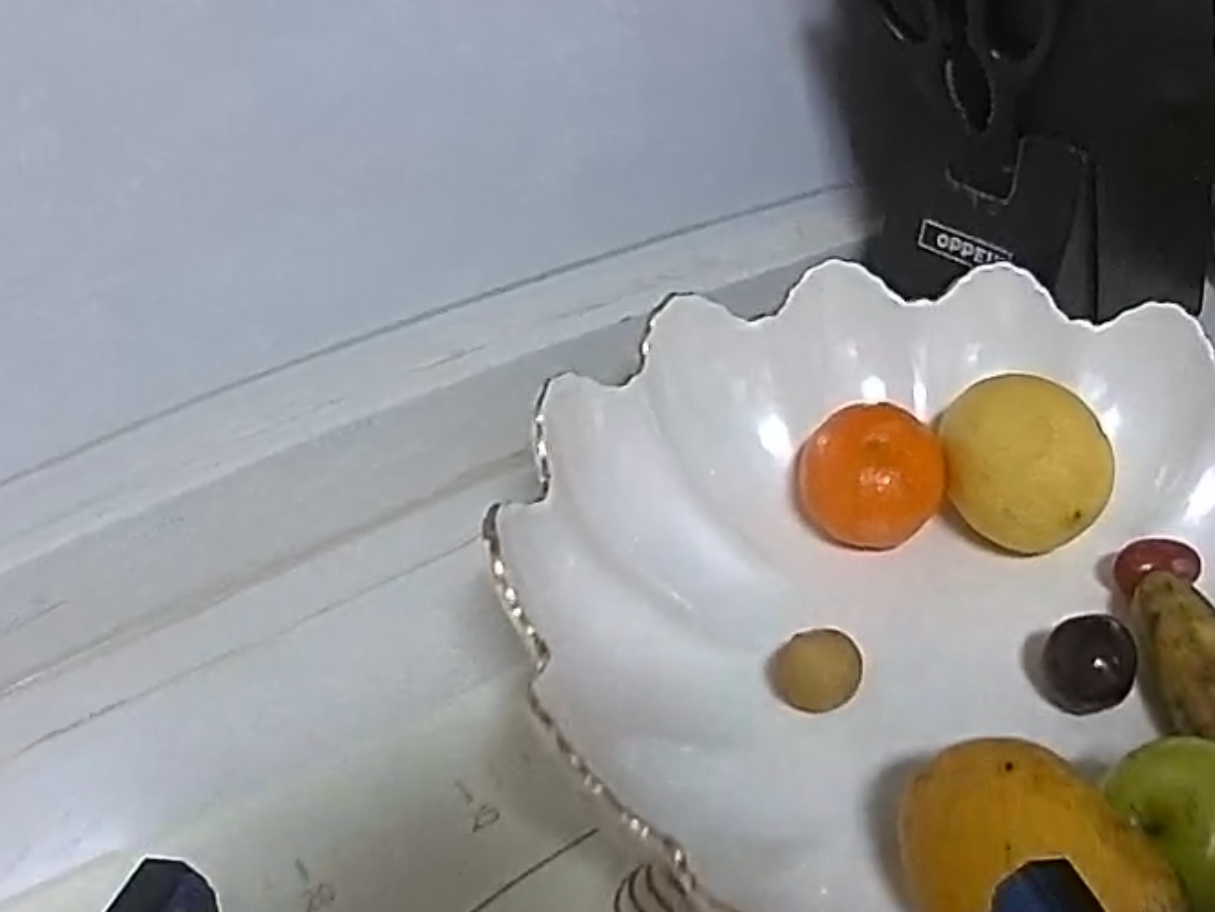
If this photo were mirrored left-to-right, would the dark round fruit seen at [1088, 653] appear on the right or left of the tangerine seen at [874, 472]?
Answer:
left
Was the camera aimed too far right to have the green fruit seen at [1199, 801] centred?
Answer:
no
If the camera had to face away from the dark round fruit seen at [1088, 653], which way would it rotate, right or left?
Answer:
left
A list of the two items meant to run from left to right was accidentally written right to left. Which item heads that mistaken list, the green fruit seen at [1199, 801] or the tangerine seen at [874, 472]?
Answer:
the green fruit
Which is safer from a crop that removes the bottom part of the photo, the tangerine seen at [874, 472] or the dark round fruit seen at [1088, 653]?
Answer:
the tangerine
